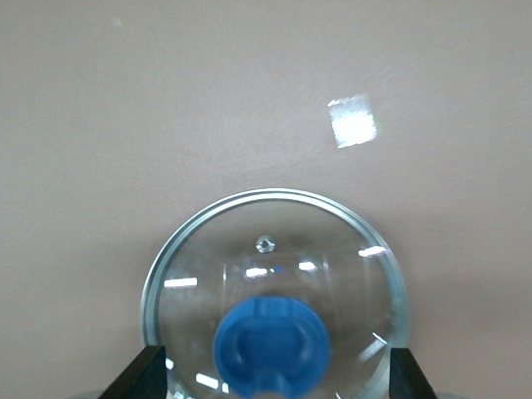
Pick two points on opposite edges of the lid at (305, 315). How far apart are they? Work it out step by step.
Real size ≈ 17.3 cm
Endpoints: (142, 315), (408, 315)
Size in the image = 408 - 142 = 266 px
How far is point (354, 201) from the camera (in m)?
0.248
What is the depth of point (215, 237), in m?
0.243
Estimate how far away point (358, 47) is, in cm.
24.2
